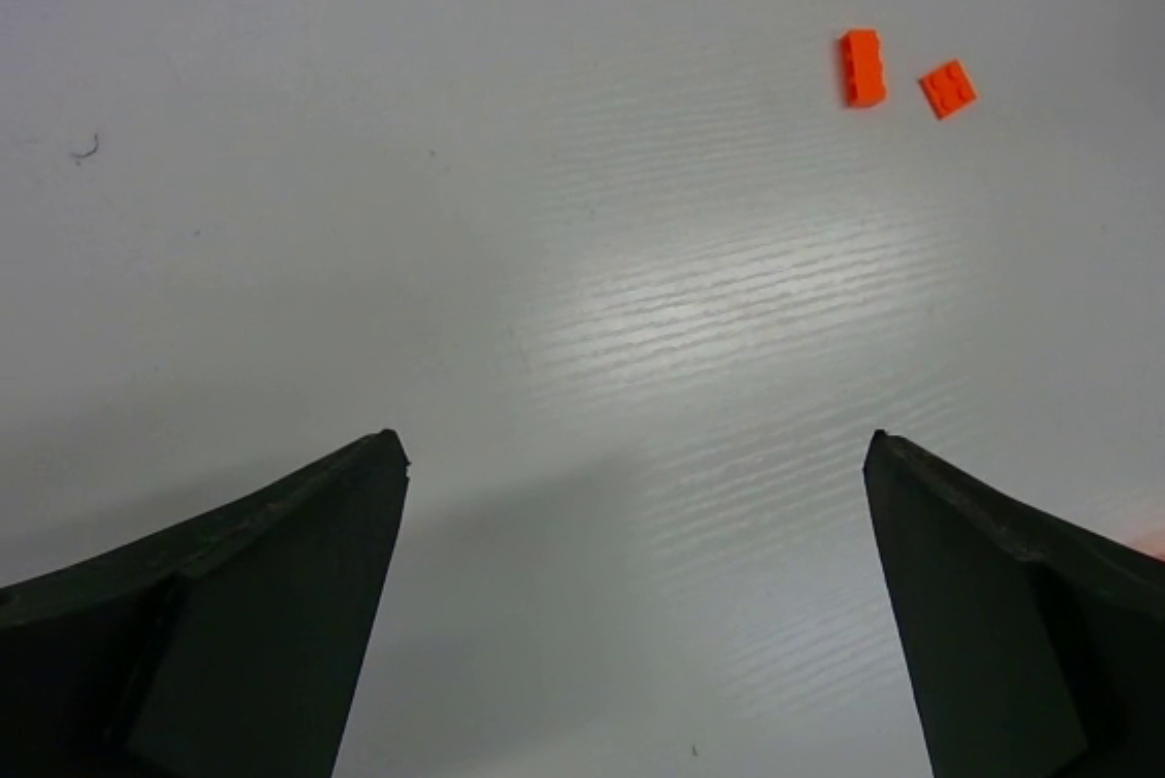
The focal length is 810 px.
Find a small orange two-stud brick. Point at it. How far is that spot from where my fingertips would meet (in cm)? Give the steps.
Where the fingertips would meet: pixel (631, 457), depth: about 14.9 cm
Small orange two-stud brick: pixel (862, 71), depth: about 26.6 cm
Forward = object depth - fingertip depth = 26.6 - 14.9 = 11.7 cm
Right of the fingertips: about 7.1 cm
Down from the fingertips: about -11.3 cm
Distance = sqrt(forward^2 + right^2 + down^2) = sqrt(11.7^2 + 7.1^2 + (-11.3)^2) = 17.7 cm
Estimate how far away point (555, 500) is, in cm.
23.7
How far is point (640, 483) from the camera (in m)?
0.24
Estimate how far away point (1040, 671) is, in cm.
8.2
